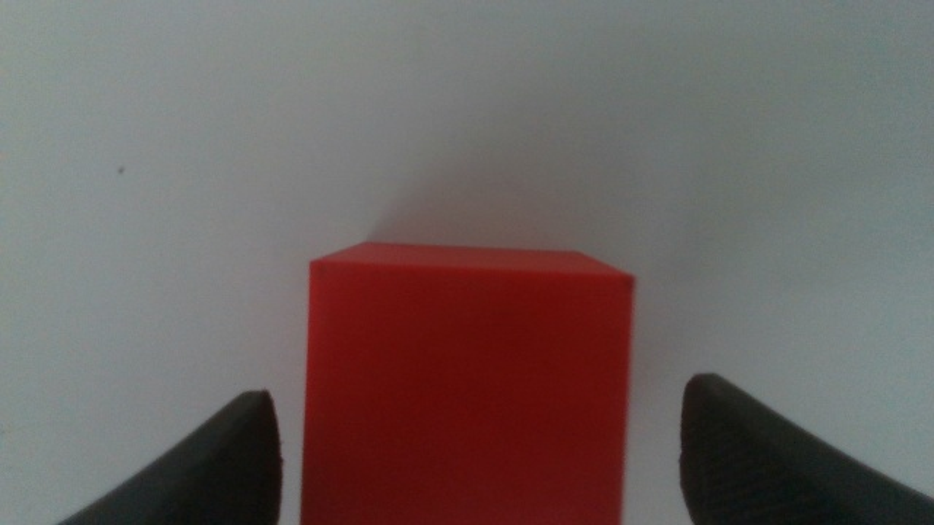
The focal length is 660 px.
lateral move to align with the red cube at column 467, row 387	0.5 centimeters to the left
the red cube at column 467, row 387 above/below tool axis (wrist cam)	1.4 centimeters up
